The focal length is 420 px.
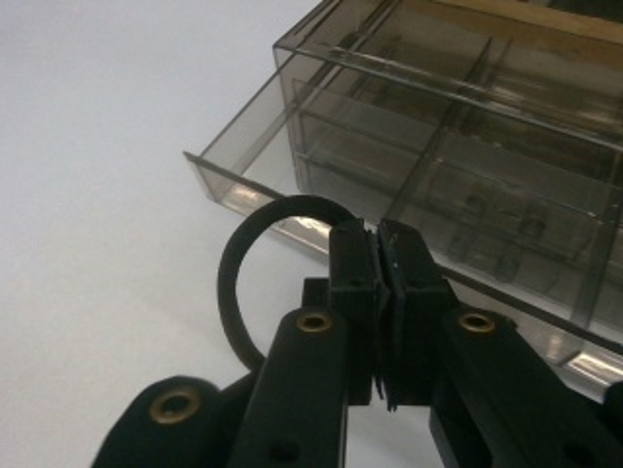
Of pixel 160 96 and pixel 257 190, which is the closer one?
pixel 257 190

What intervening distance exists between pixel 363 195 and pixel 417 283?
16.1cm

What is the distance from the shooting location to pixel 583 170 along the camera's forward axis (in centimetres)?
15.2

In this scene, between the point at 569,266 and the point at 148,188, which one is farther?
the point at 148,188

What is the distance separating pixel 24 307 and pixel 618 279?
30.7cm

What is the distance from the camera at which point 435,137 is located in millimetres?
177

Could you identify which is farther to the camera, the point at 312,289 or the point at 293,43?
the point at 293,43

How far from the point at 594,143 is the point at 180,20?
383 millimetres

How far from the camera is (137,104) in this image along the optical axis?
0.339m

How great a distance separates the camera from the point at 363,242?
97mm

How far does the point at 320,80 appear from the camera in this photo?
191 millimetres

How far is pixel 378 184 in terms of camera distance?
221 millimetres

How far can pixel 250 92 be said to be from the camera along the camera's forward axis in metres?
0.334

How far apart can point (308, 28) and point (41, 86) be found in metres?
0.287

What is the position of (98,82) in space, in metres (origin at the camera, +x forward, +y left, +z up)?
(0.360, 0.178, 0.127)

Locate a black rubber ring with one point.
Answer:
[242,283]

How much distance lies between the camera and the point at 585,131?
5.65 inches

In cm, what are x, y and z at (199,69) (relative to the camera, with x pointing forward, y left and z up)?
(35.8, 9.3, 13.8)
